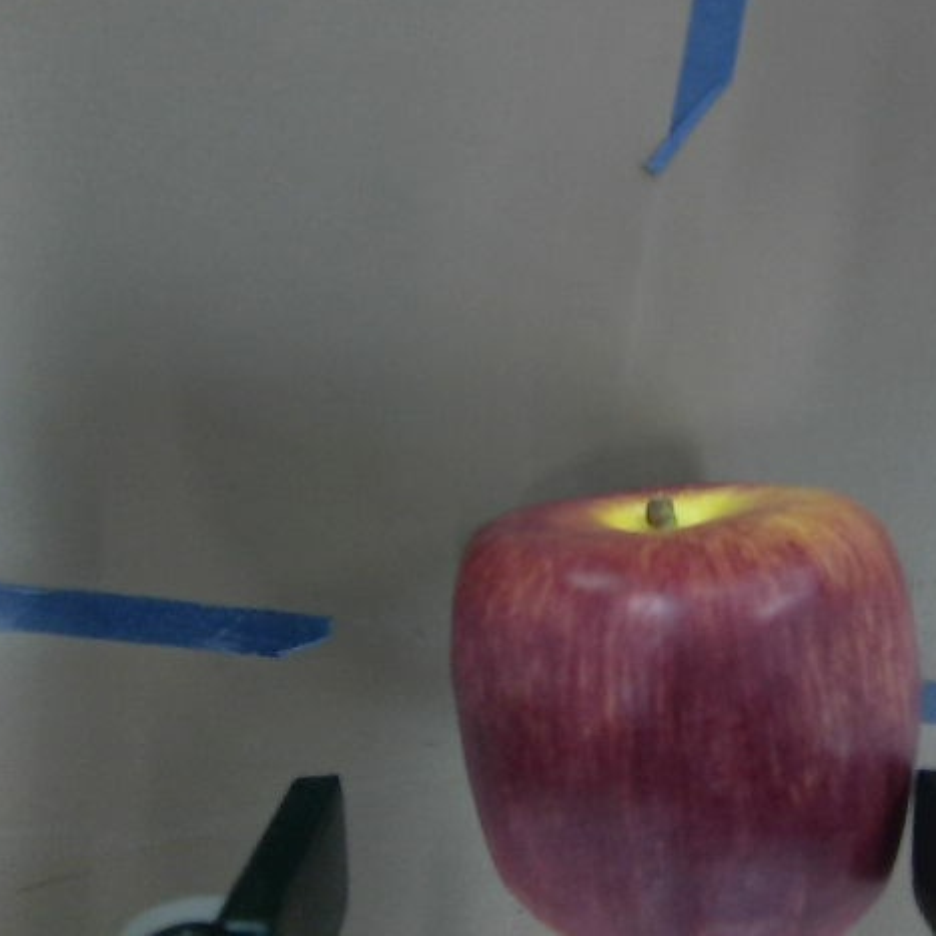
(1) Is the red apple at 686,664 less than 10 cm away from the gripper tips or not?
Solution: yes
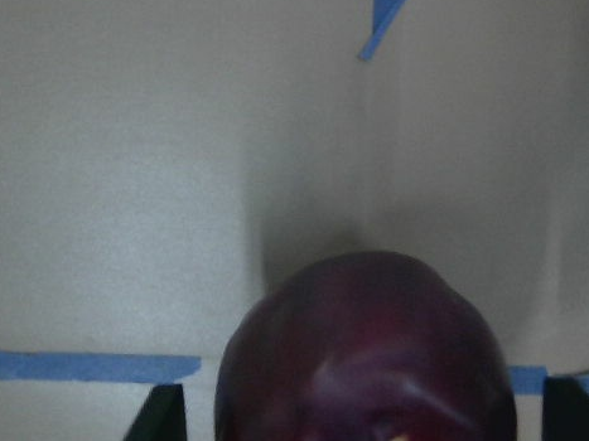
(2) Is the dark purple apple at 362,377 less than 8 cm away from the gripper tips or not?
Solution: yes
